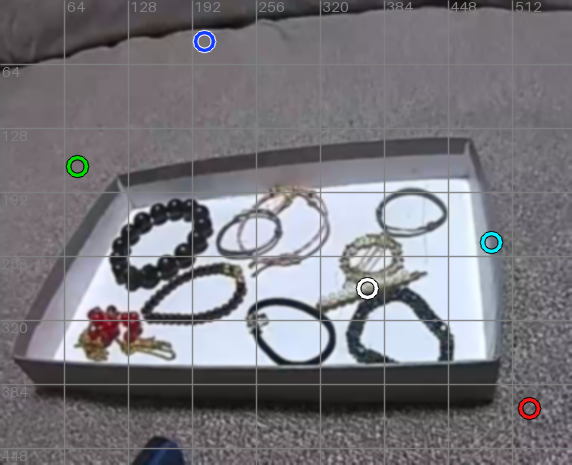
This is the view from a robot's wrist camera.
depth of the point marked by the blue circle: 72.9 cm
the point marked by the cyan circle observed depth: 28.4 cm
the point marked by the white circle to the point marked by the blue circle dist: 55.5 cm
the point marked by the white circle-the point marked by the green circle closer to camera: the point marked by the white circle
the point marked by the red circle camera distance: 22.5 cm
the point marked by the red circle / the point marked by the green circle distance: 49.2 cm
